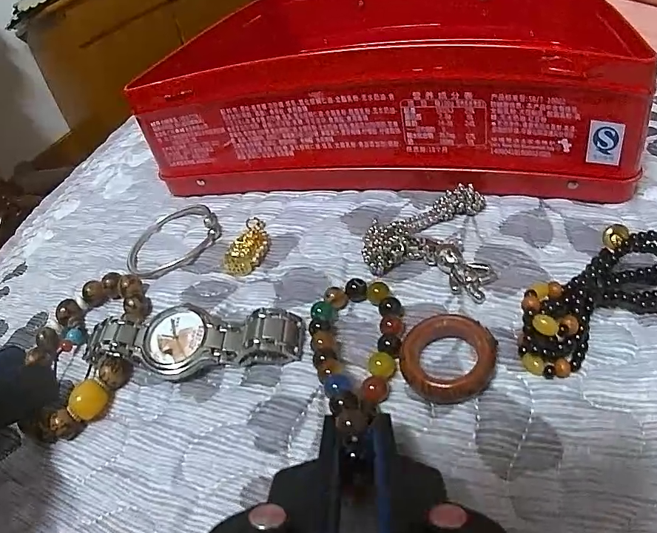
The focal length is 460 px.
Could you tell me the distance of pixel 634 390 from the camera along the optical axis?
110 millimetres

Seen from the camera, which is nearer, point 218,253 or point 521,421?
point 521,421

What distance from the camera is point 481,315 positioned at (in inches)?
5.70

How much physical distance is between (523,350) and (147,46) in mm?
1656

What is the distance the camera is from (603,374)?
117 mm

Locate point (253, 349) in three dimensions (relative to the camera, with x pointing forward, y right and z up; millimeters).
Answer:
(145, -25, -27)

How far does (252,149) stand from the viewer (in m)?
0.207

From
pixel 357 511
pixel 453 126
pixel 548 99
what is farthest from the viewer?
pixel 453 126

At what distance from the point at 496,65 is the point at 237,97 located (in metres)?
0.108

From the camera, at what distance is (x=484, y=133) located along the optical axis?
0.169m

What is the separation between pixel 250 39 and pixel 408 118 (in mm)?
205

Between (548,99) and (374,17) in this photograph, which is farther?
(374,17)

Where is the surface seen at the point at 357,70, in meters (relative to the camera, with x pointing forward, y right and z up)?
(0.165, 0.010, 0.077)

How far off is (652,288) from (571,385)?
0.171 feet

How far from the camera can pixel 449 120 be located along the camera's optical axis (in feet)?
0.557

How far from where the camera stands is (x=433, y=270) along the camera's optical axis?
6.43 inches

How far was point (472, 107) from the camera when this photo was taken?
6.39 inches
